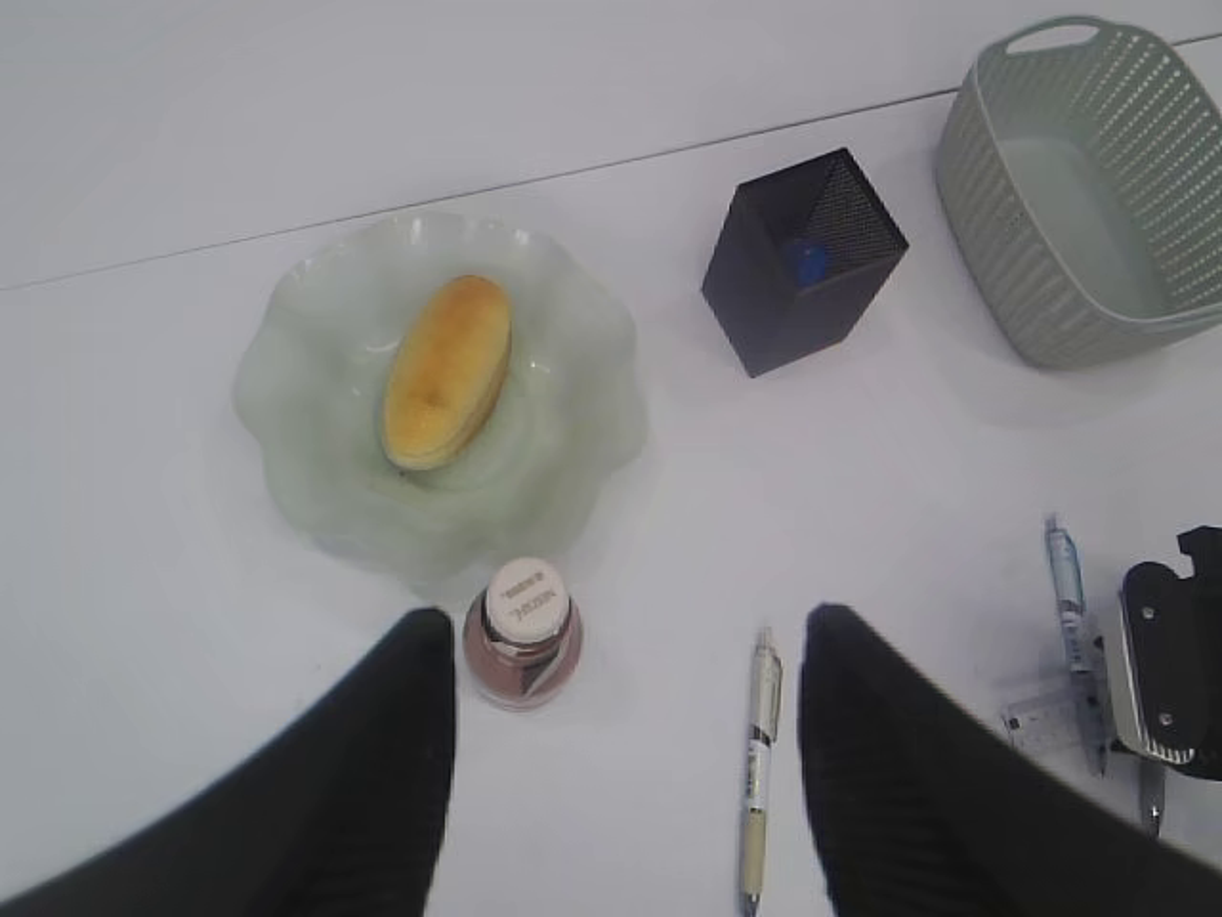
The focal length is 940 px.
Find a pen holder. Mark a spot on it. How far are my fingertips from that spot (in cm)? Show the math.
Where the fingertips would meet: at (629, 675), depth ≈ 12.0 cm
Pen holder: at (812, 243), depth ≈ 57.5 cm
Forward = object depth - fingertip depth = 57.5 - 12.0 = 45.5 cm
Right of the fingertips ≈ 12.0 cm
Down from the fingertips ≈ -14.4 cm
Distance = sqrt(forward^2 + right^2 + down^2) = sqrt(45.5^2 + 12.0^2 + (-14.4)^2) = 49.2 cm
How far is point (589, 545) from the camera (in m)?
0.538
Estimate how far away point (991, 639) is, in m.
0.541
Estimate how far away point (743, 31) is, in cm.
69.3
